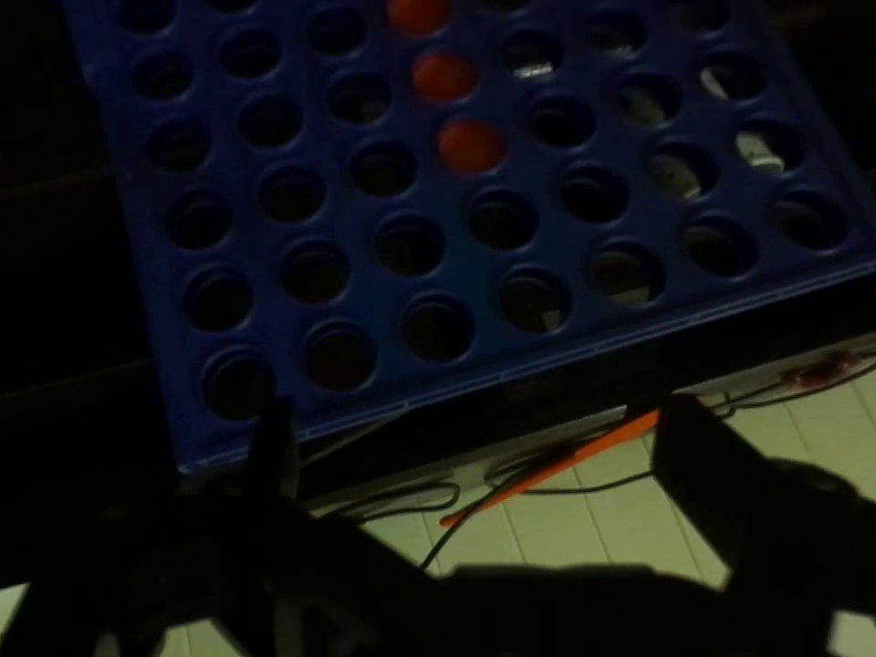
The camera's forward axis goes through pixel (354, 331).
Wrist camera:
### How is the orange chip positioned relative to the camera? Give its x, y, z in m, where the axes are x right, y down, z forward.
(0.044, -0.070, 0.253)

